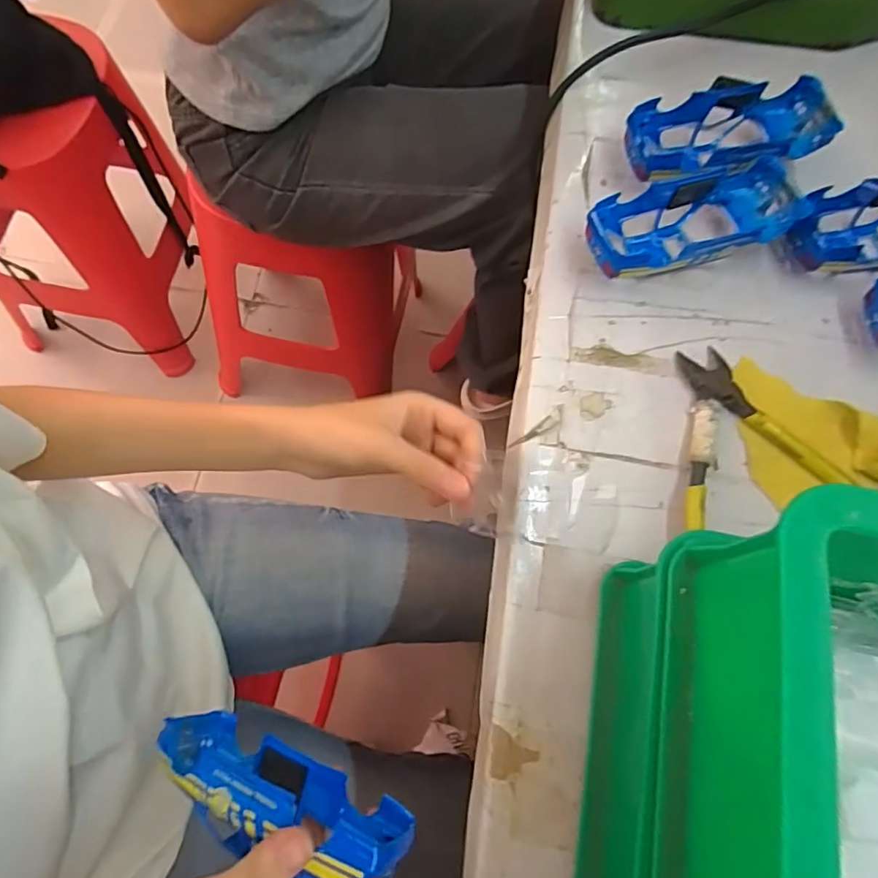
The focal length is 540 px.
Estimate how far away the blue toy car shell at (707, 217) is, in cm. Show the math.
Edges: (587, 246), (798, 193)
Physical size ~ 14.4 cm
Size in pixels = sqrt((798 - 587)**2 + (246 - 193)**2) = 218 px
Distance from the camera = focal length * physical size / size in pixels = 540 * 14.4 / 218 = 35.7 cm
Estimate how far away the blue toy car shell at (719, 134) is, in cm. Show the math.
Edges: (623, 140), (834, 108)
Physical size ~ 15.0 cm
Size in pixels = sqrt((834 - 623)**2 + (140 - 108)**2) = 213 px
Distance from the camera = focal length * physical size / size in pixels = 540 * 15.0 / 213 = 38.0 cm
